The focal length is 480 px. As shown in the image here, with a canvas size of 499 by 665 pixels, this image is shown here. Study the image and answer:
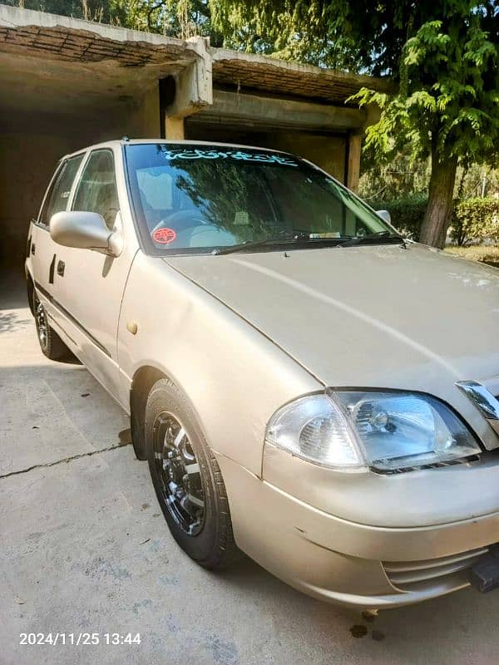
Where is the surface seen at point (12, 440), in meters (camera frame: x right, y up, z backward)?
(-1.47, -0.67, -2.99)

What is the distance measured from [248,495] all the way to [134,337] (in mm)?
935

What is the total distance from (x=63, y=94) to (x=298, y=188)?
6697mm

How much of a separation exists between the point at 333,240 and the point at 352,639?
1863mm

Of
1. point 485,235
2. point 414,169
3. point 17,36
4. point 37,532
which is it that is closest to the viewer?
point 37,532

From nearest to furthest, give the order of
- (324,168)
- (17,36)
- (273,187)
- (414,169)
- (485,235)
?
(273,187) → (17,36) → (324,168) → (485,235) → (414,169)

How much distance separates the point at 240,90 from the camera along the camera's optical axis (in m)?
7.73

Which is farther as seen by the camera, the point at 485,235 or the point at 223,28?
the point at 485,235

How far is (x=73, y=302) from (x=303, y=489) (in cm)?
215

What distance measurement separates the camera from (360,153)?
32.9 ft

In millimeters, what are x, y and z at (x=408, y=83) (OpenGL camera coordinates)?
(2247, 3514, -6809)

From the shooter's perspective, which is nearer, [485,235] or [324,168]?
[324,168]

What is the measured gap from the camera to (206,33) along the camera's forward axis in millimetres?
16703

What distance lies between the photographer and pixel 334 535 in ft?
4.27

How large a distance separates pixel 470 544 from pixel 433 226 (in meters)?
8.04

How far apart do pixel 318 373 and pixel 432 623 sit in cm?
109

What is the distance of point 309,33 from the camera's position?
8633 millimetres

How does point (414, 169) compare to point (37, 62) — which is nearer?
point (37, 62)

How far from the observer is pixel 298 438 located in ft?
4.49

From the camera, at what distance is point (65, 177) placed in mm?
3781

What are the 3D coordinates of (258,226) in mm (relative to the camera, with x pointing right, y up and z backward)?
(47, 576, -2623)

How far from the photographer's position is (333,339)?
1.54 m

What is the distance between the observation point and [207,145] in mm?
3023
